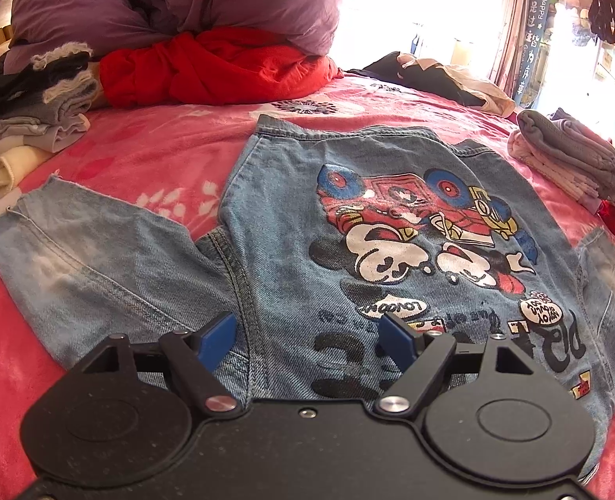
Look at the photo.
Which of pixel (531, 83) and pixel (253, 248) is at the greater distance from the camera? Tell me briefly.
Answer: For pixel (531, 83) versus pixel (253, 248), the deeper object is pixel (531, 83).
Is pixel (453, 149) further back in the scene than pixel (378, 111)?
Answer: No.
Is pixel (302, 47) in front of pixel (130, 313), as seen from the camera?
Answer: No.
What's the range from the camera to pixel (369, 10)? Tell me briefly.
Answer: The estimated depth of pixel (369, 10) from the camera is 2329 mm.
